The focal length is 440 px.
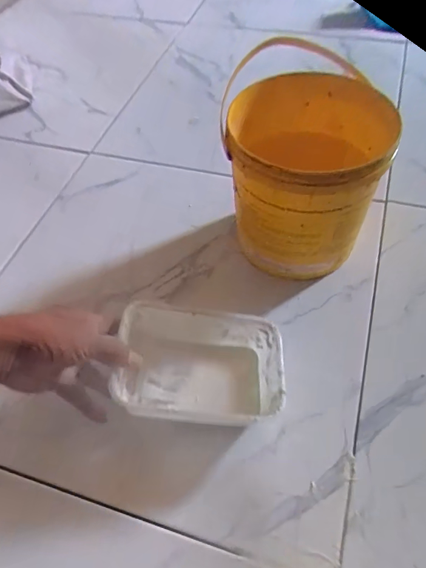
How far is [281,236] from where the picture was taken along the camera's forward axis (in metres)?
0.524

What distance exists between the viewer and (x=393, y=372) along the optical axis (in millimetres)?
498

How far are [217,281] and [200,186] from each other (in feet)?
0.739

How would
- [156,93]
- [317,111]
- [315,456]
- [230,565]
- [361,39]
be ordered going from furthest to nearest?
[361,39] > [156,93] > [317,111] > [315,456] > [230,565]

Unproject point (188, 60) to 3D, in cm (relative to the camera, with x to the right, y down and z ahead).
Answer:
(-5.1, -46.6, 90.9)

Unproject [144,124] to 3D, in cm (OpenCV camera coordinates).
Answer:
(-14.0, -32.8, 89.6)

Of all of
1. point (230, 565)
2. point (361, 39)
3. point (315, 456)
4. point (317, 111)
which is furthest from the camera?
point (361, 39)

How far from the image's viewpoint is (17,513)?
43.8 cm

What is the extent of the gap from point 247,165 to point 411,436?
1.078ft

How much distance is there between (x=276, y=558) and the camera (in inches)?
15.76

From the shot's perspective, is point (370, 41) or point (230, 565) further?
point (370, 41)

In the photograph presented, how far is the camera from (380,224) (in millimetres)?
635

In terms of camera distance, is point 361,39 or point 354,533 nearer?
point 354,533

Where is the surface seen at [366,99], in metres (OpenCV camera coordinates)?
(0.194, -0.233, 0.549)

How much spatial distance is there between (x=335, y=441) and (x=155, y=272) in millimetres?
308

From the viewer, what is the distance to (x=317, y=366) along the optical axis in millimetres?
503

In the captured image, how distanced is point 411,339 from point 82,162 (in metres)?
0.580

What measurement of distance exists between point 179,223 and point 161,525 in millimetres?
530

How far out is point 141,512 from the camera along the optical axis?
427mm

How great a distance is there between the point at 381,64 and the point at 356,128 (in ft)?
1.911

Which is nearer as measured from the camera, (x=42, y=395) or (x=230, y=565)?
(x=230, y=565)

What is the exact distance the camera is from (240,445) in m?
0.456

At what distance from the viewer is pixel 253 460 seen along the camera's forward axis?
1.473 ft
